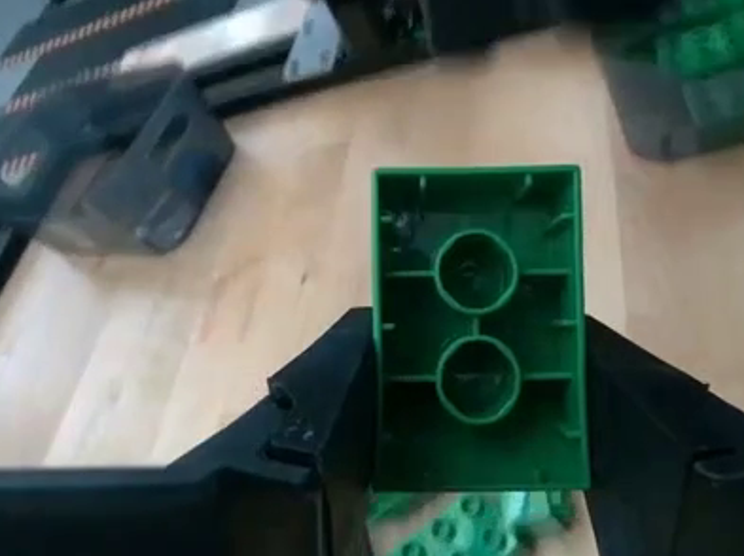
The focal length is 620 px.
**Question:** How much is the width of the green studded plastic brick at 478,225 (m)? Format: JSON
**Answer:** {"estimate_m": 0.031}

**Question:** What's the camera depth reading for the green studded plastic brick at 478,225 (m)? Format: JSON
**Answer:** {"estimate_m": 0.096}

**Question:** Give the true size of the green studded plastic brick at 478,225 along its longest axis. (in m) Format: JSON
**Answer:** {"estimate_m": 0.046}

